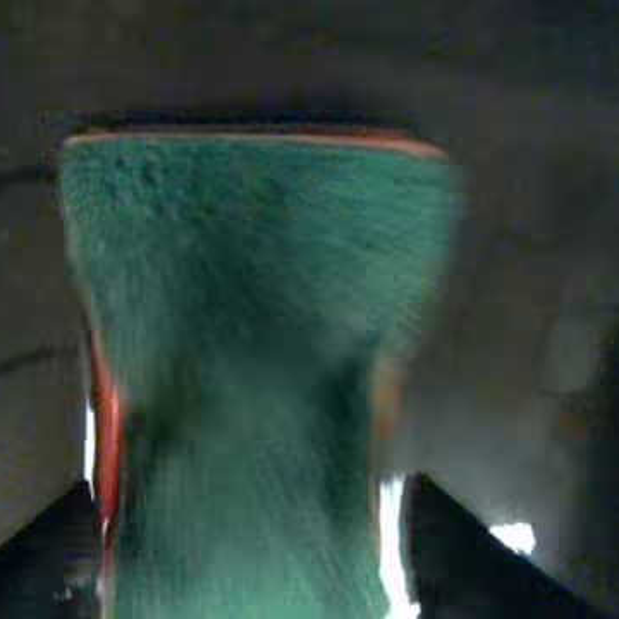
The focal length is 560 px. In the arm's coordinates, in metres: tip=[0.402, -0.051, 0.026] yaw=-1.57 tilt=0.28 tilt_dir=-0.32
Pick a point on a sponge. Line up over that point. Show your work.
Sponge: pixel (257, 344)
Where the gripper would land: (250, 484)
Offset right in the picture ≈ 0.001 m
Offset up in the picture ≈ 0.026 m
Picture right, in the arm's axes = (cos(yaw), sin(yaw)) = (cos(-1.57), sin(-1.57)) = (0.001, -1.000)
Picture up, in the arm's axes = (-sin(yaw), cos(yaw)) = (1.000, 0.001)
Move = offset right × picture right + offset up × picture up = 0.001 × (0.001, -1.000) + 0.026 × (1.000, 0.001) = (0.026, -0.001) m
New position = tip + move = (0.402, -0.051) + (0.026, -0.001) = (0.428, -0.052) m
Distance to move = √(0.026² + (-0.001)²) = 0.026 m
Lined up before moving (within 0.02 m)? 0.026 ≥ 0.02, so no
